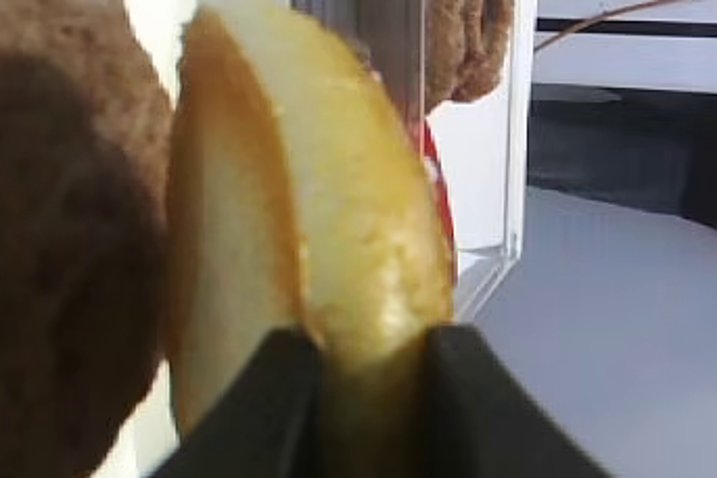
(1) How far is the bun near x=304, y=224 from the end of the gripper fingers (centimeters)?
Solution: 2.8 centimeters
